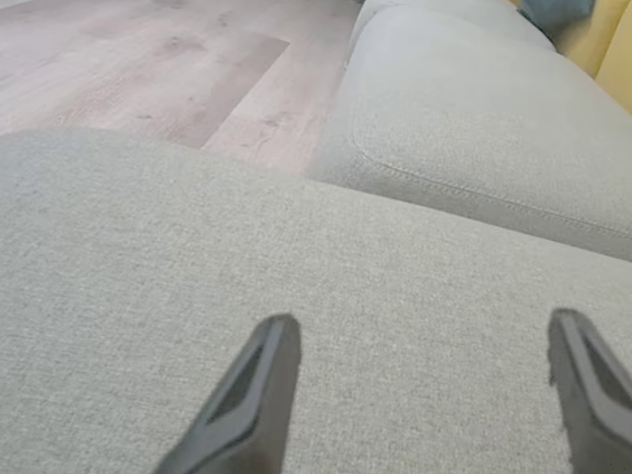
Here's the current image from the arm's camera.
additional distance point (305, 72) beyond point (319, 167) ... 1.40 meters
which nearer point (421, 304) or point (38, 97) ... point (421, 304)
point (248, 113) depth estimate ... 1.69 meters
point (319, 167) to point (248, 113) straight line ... 0.98 meters
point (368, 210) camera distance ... 0.48 meters
